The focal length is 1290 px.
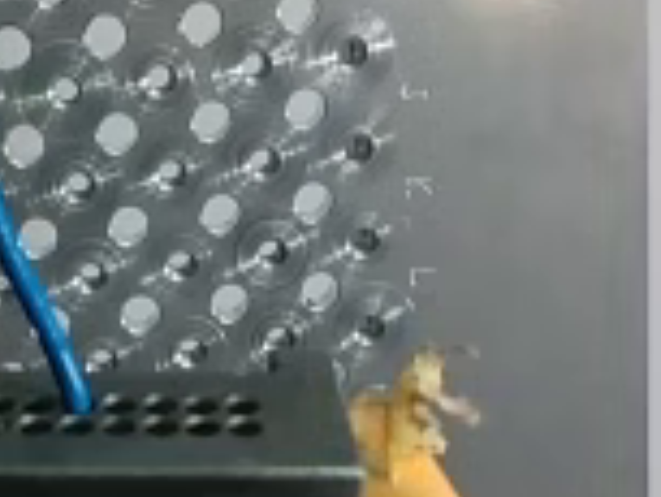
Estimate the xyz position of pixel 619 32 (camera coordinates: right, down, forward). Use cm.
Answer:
(5.9, -4.5, 29.1)

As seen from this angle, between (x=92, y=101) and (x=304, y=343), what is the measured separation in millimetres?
72

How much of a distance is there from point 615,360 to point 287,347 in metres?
0.075

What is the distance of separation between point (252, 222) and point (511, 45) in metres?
0.065

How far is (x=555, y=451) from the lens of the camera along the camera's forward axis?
0.310 m

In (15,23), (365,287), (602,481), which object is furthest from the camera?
(602,481)

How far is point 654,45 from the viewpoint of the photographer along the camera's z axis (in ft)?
0.970

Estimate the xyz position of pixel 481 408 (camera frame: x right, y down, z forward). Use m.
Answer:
(0.034, 0.037, 0.304)

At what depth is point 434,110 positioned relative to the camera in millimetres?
286

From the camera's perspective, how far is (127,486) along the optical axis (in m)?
0.112

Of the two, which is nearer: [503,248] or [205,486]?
[205,486]

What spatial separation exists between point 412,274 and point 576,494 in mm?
68

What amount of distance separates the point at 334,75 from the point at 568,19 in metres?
0.050

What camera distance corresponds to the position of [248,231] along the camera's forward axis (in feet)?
0.933

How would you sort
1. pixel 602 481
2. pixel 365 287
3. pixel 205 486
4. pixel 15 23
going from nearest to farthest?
pixel 205 486 < pixel 15 23 < pixel 365 287 < pixel 602 481

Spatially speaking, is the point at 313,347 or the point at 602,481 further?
the point at 602,481

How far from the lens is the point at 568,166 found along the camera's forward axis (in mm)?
295

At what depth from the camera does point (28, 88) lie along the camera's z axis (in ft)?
0.880

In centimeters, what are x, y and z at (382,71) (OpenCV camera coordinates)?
(1.0, -3.7, 28.2)

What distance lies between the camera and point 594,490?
314mm

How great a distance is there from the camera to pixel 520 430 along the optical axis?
1.007 ft

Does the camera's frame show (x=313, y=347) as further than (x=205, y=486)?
Yes

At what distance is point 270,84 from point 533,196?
0.063 m
